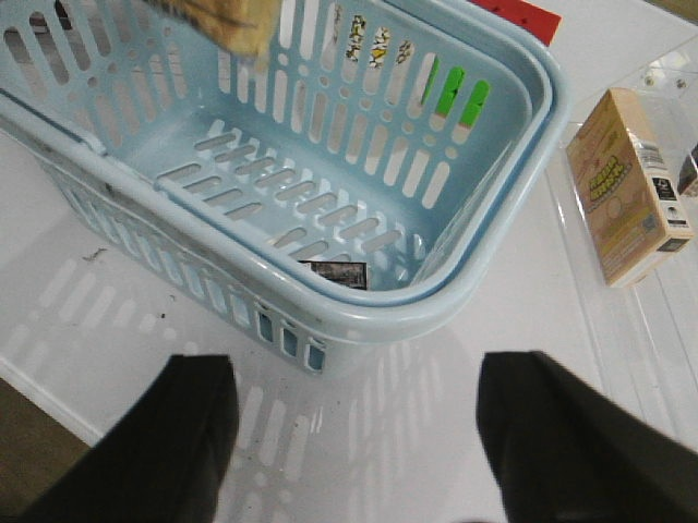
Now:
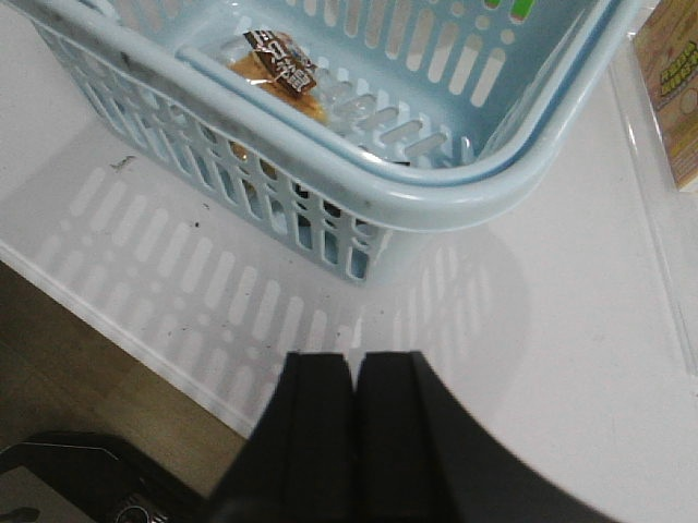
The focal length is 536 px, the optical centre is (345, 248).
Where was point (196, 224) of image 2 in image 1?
[162, 316]
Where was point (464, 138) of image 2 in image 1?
[416, 236]
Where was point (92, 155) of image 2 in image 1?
[64, 247]
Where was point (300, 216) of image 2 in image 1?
[261, 314]
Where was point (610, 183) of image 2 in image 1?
[548, 278]
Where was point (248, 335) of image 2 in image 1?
hidden
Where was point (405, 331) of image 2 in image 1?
[360, 422]
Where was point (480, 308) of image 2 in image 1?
[431, 398]
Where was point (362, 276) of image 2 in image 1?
[319, 368]
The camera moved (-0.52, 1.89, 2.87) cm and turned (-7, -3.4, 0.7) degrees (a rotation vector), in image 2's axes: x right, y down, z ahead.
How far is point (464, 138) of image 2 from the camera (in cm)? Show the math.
Same point in image 1: (416, 236)
Lens distortion: small
Without the rotation = (416, 236) rotated by (7, 3.4, -0.7) degrees = (449, 168)
Disparity in y = 168 - 138 = 30 px
Pixels from centre = 168 - 248 = -80 px
Depth = (focal length · move down - pixels from centre · move ahead) / disparity = (536 · 1.89 - (-80) · 2.87) / 30 = (1013.04 - (-229.6)) / 30 = 1242.64 / 30 = 41.4 cm
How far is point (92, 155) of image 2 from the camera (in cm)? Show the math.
Same point in image 1: (64, 247)
Lens distortion: small
Without the rotation = (64, 247) rotated by (7, 3.4, -0.7) degrees = (101, 185)
Disparity in y = 185 - 155 = 30 px
Pixels from centre = 185 - 248 = -63 px
Depth = (focal length · move down - pixels from centre · move ahead) / disparity = (536 · 1.89 - (-63) · 2.87) / 30 = (1013.04 - (-180.81)) / 30 = 1193.85 / 30 = 39.8 cm
